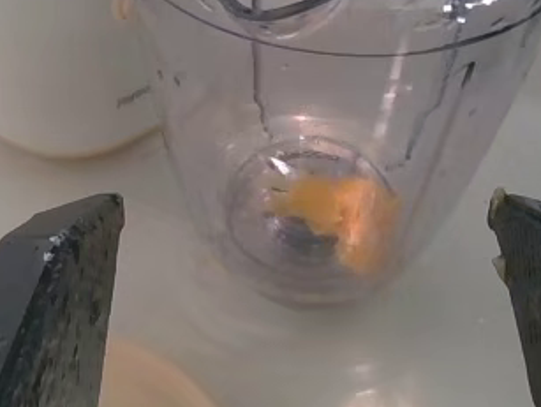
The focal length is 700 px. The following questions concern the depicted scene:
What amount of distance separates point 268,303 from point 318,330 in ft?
0.076

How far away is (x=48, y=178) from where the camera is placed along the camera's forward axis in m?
0.328

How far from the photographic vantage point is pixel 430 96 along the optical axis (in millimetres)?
164

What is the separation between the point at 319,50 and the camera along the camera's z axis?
0.146 metres

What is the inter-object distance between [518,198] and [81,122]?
24.8cm

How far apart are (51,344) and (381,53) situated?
102 millimetres

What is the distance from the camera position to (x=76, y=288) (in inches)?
3.07

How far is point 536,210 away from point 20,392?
65 mm

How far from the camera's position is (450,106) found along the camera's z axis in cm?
17.2

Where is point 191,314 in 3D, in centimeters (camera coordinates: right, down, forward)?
(-3.3, 4.5, 28.9)

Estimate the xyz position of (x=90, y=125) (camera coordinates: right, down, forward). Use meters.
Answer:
(-0.082, -0.036, 0.312)

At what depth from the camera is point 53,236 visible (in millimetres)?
76

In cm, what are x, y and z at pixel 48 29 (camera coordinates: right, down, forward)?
(-9.1, -7.1, 27.6)

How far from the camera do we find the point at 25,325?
0.064m

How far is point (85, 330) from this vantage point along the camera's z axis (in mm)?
82

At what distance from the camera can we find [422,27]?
0.463ft

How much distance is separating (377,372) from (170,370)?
0.082 meters

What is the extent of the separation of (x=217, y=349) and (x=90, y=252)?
0.202 meters
